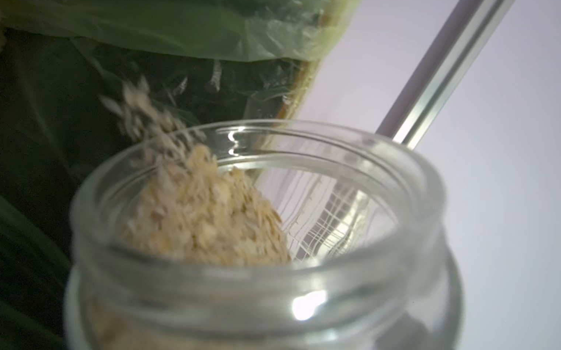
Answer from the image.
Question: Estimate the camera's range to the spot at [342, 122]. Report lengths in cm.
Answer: 37.8

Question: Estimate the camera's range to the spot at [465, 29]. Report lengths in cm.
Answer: 33.1

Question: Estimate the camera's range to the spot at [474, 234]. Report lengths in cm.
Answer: 33.9

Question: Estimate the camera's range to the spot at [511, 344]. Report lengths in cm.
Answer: 34.8

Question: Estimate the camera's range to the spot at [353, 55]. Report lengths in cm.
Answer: 37.3

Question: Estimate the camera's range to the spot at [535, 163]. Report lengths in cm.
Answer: 32.8

